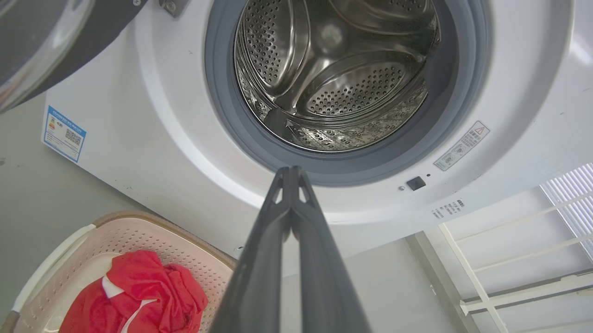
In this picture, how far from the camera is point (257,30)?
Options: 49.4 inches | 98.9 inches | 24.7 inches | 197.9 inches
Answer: 24.7 inches
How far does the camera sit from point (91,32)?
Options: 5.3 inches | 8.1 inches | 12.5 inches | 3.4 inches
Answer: 8.1 inches
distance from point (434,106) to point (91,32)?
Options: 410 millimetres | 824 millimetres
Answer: 410 millimetres
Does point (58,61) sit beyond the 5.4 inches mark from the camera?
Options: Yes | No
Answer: Yes
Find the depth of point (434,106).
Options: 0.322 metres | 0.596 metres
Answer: 0.322 metres
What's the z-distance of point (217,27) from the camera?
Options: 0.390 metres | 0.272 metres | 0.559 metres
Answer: 0.272 metres
